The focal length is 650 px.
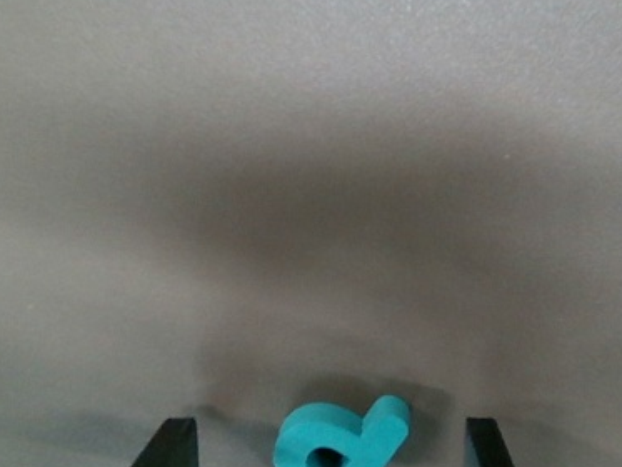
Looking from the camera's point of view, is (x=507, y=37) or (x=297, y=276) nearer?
(x=507, y=37)

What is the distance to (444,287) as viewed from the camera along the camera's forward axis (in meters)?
0.15

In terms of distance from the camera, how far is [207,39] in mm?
137

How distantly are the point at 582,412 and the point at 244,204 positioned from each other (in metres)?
0.10

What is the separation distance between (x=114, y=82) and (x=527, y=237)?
97 mm

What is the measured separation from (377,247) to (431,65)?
4.2cm

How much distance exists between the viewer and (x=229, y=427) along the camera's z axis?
16.5 cm

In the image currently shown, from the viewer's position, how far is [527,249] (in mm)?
144

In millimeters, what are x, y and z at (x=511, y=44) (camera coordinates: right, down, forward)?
(42, -40, 131)

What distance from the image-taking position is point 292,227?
0.15 m

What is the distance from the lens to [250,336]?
0.515 feet

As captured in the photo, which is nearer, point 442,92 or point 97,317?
point 442,92

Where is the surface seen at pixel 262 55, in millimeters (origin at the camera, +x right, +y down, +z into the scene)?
(-10, -38, 137)

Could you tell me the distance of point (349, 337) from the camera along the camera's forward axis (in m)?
0.15

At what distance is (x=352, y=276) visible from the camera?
0.492ft

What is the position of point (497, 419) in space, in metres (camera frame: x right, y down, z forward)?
(0.046, 0.046, 0.158)

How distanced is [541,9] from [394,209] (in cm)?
5.3

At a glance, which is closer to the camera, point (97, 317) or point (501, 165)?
point (501, 165)

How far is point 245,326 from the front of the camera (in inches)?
6.16

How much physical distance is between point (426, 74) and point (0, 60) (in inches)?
3.60

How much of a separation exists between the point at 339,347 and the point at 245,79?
6.6 cm
